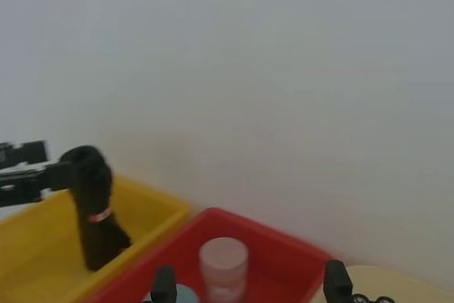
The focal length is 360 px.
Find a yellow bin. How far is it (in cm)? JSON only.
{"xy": [15, 274], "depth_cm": 44.3}
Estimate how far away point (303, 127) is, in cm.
37.0
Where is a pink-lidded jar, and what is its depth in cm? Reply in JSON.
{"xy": [222, 255], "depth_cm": 37.2}
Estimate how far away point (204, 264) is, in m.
0.365
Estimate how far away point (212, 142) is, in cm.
43.9
